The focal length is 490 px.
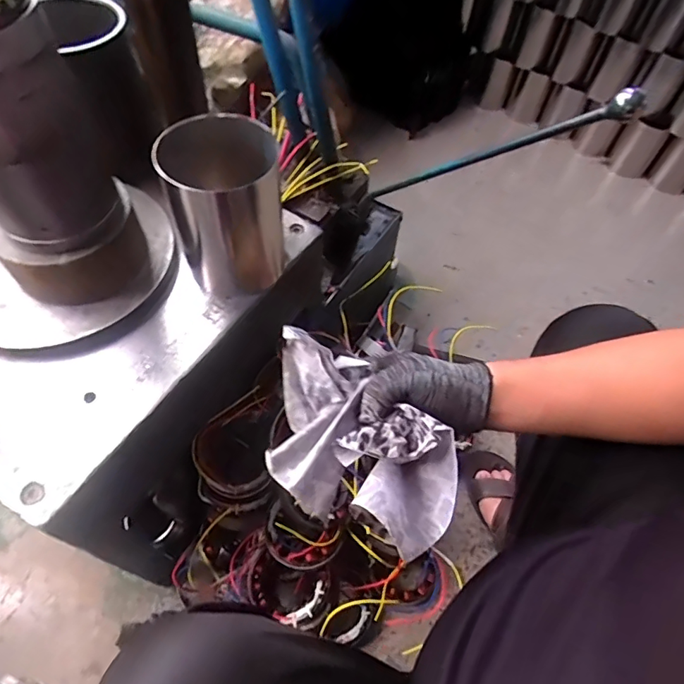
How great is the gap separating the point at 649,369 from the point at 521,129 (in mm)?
1433

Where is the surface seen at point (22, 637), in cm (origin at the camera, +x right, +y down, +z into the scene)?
(-49.9, 46.3, 76.5)

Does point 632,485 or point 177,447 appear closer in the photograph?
point 632,485

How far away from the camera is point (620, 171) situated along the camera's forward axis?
56.44 inches

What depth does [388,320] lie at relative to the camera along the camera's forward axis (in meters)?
0.891

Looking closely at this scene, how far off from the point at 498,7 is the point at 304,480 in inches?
66.96

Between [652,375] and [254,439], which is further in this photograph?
[254,439]

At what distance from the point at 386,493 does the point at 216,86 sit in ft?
2.418

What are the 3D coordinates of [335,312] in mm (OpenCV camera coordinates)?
(-12, -52, 848)

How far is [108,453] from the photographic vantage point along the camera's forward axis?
0.480 meters

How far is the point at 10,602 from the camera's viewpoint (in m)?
0.785

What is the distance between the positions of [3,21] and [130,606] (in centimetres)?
79.4

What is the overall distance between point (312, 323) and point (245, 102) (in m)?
0.393

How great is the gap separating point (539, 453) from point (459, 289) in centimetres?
71.1

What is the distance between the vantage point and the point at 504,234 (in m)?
1.325

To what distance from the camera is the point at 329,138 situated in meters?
0.736

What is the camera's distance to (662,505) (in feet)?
1.489

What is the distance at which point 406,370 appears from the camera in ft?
1.387

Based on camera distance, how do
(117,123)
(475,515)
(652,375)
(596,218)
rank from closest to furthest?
(652,375) → (117,123) → (475,515) → (596,218)

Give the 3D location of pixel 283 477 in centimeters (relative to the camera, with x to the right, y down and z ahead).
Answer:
(-4.6, 10.7, 38.6)

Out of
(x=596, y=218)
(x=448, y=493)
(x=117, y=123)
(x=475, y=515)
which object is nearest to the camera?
(x=448, y=493)

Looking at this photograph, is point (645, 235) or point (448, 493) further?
point (645, 235)

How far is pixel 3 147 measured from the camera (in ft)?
1.314
